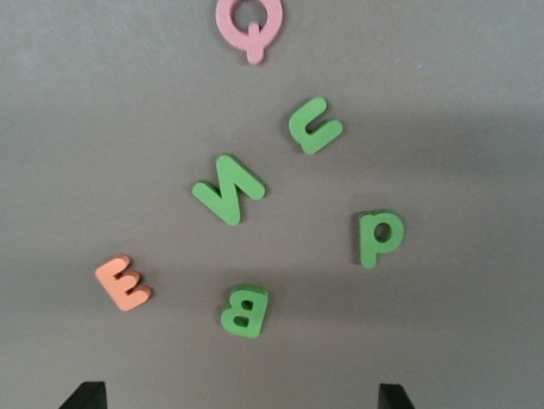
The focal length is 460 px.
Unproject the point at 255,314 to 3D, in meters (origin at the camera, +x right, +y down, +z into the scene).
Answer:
(-0.010, 0.067, 0.276)

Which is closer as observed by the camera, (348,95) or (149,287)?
(348,95)

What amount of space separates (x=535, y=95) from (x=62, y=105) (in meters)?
0.255

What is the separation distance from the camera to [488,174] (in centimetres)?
26.0

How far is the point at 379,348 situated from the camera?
0.289 metres

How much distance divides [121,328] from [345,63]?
0.680ft

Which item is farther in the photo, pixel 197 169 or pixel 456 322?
pixel 456 322

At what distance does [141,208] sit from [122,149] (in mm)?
35

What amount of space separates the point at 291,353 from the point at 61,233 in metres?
0.160

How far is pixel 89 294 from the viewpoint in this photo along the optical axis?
282 millimetres

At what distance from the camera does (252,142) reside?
25.7 cm

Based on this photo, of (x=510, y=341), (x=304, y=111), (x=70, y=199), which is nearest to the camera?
(x=304, y=111)

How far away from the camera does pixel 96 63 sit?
0.247m

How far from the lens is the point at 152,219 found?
26.9 cm

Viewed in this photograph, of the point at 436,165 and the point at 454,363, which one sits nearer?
the point at 436,165

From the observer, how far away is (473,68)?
246mm

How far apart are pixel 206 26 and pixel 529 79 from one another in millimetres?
172

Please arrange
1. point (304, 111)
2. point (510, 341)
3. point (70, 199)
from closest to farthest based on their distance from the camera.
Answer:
point (304, 111) < point (70, 199) < point (510, 341)

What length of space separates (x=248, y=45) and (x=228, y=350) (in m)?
0.182

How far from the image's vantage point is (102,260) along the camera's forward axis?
27.6 cm

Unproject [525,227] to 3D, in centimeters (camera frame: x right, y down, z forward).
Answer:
(14.8, 1.4, 26.7)

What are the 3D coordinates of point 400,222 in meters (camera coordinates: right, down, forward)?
(0.073, 0.011, 0.260)

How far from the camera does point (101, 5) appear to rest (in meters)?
0.240
